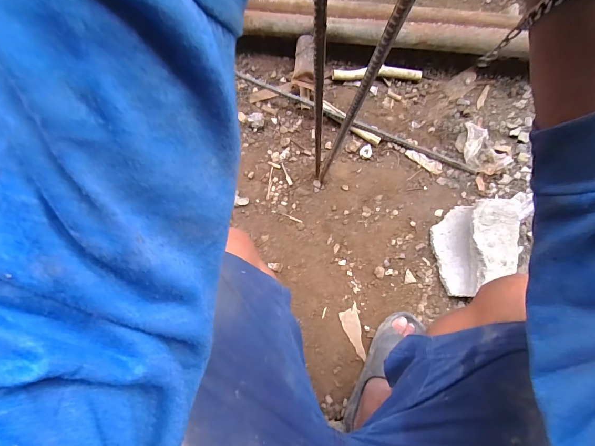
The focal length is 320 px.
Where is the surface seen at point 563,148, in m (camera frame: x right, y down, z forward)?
(0.127, -0.036, 0.149)

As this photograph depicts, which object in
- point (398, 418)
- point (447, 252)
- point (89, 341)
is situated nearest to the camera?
point (89, 341)

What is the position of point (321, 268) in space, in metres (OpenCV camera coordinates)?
(0.056, 0.101, 0.723)

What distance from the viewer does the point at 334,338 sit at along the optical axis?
695 millimetres

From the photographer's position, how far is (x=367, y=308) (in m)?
0.706

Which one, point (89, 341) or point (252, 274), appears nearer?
point (89, 341)

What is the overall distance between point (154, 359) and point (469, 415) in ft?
0.995

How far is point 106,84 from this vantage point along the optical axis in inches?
3.43

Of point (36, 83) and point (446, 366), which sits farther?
point (446, 366)

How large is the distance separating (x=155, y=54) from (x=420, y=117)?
792mm

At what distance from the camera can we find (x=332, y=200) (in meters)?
0.739

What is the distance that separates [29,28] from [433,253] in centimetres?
74.1

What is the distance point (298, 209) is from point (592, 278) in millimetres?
606

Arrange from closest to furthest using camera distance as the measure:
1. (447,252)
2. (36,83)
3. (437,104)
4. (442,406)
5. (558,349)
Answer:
(36,83), (558,349), (442,406), (447,252), (437,104)

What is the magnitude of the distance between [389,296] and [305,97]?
1.651 feet

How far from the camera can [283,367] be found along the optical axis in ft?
1.332

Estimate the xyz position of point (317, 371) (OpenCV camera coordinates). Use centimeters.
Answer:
(4.3, 31.4, 68.3)

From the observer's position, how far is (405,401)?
0.351 m

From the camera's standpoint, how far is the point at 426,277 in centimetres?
70.5

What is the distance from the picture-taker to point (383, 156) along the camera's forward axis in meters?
0.748

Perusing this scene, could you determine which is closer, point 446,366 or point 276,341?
point 446,366

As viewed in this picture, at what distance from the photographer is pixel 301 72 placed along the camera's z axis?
763mm

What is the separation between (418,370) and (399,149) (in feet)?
1.729
